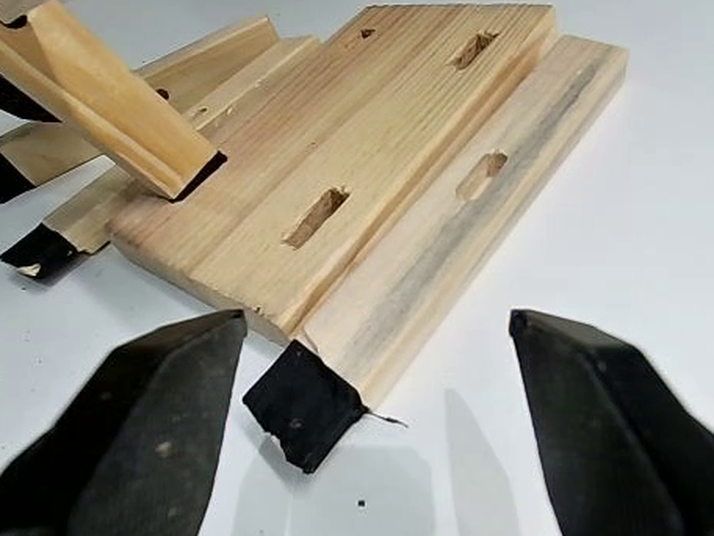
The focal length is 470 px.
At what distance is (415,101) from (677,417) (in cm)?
20.6

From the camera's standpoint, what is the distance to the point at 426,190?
203 millimetres

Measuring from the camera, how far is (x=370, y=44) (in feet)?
0.962

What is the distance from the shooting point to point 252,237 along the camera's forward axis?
0.208m

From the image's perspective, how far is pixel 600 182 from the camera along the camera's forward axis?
198 millimetres

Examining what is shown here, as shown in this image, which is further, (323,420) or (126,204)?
(126,204)

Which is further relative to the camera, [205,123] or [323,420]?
[205,123]

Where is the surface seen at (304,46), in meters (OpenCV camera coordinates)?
(-0.034, -0.147, 0.330)

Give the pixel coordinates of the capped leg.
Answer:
[420,275]

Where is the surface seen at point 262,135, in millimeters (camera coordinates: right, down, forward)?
(-50, -70, 262)

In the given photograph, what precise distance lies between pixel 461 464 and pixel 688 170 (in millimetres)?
153

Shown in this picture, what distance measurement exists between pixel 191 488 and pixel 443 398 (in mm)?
97

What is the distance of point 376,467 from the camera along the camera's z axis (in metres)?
0.148

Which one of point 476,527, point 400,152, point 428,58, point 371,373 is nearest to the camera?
point 476,527

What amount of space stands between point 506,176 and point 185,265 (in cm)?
13.9

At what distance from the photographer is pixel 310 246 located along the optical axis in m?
0.193

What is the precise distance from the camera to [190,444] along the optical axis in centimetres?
7.9

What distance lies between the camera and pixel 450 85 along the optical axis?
236 millimetres
